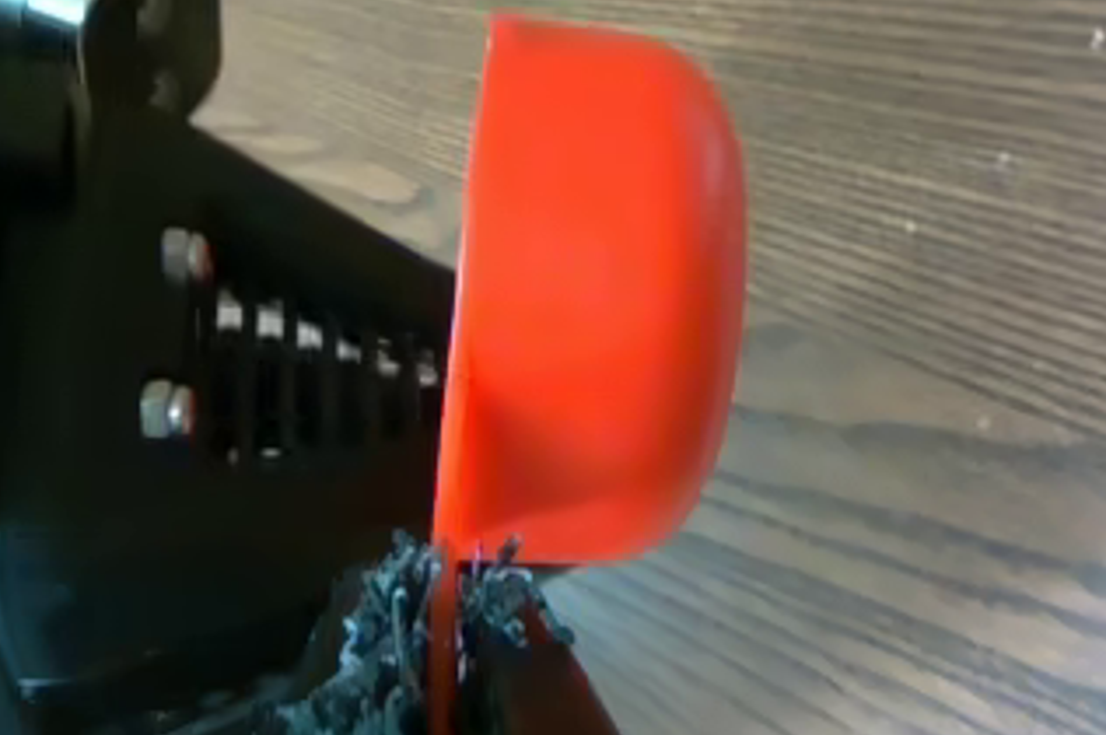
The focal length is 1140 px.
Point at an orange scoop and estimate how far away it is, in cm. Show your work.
Location: (603, 211)
Opposite edges: (572, 561), (626, 35)
Apparent size = √((626 - 572)² + (561 - 35)²) = 529 px
True size ≈ 5.4 cm
Distance from the camera = focal length × true size / apparent size = 1140 × 5.4 / 529 = 11.6 cm
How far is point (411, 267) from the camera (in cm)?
14.4
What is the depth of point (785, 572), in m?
0.253
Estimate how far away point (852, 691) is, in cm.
23.4
